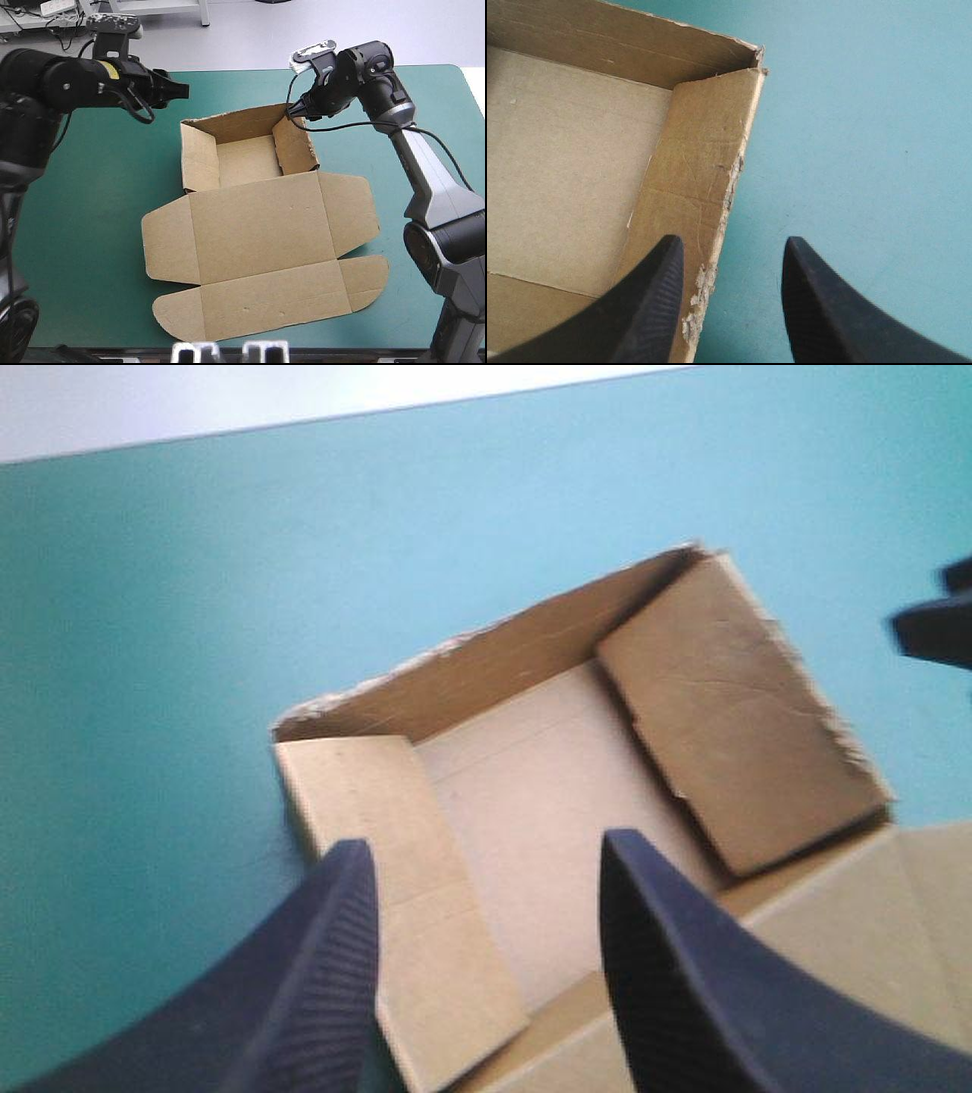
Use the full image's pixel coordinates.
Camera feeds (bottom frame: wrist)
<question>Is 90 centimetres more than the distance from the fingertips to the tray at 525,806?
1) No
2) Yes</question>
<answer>2</answer>
